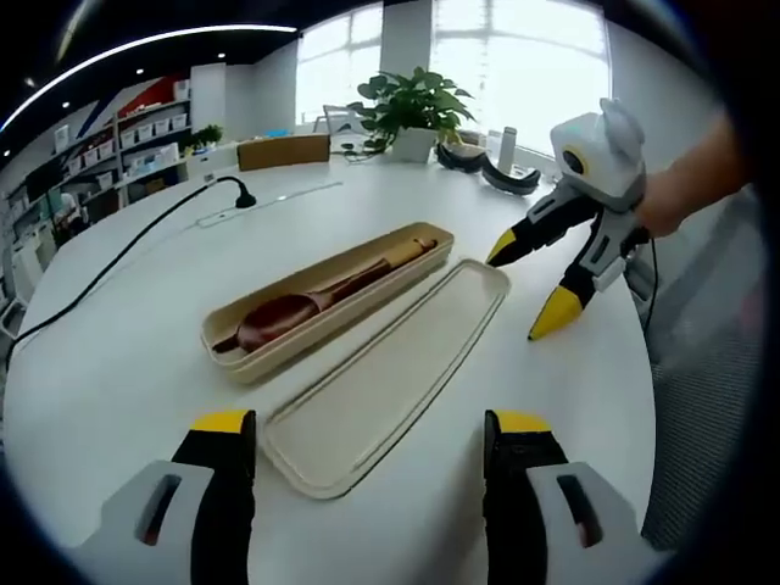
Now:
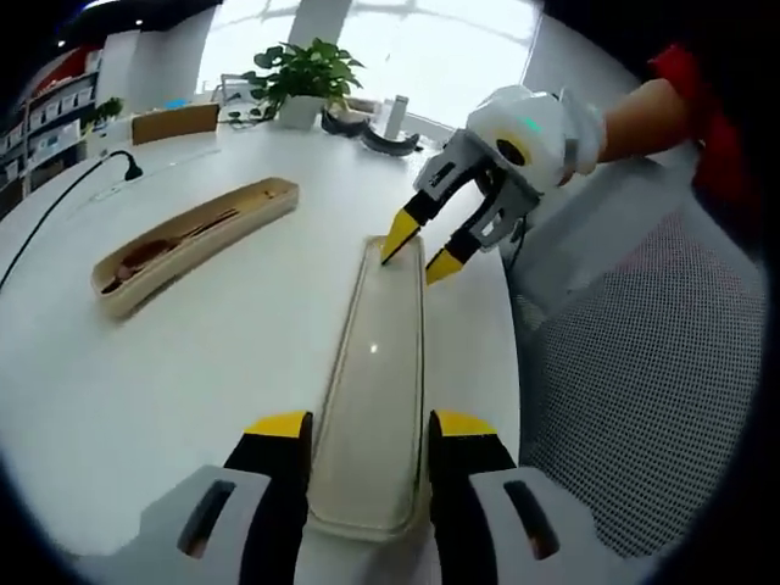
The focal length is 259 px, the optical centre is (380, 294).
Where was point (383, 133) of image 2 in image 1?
[498, 168]
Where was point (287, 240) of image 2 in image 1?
[449, 302]
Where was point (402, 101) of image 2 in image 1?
[511, 133]
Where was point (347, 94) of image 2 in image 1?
[458, 126]
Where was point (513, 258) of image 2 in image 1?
[648, 315]
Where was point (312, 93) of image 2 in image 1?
[423, 125]
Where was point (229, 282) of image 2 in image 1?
[391, 356]
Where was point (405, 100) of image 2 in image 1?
[513, 132]
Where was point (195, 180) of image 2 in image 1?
[320, 216]
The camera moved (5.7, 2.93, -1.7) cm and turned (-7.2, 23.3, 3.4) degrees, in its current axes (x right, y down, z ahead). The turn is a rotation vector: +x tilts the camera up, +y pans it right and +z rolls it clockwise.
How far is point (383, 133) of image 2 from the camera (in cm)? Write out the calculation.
In image 1: (498, 168)
Lens distortion: too large to triangulate
Depth ≈ 104.8 cm
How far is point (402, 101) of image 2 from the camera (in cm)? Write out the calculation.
In image 1: (511, 133)
Lens distortion: too large to triangulate
Depth ≈ 91.4 cm
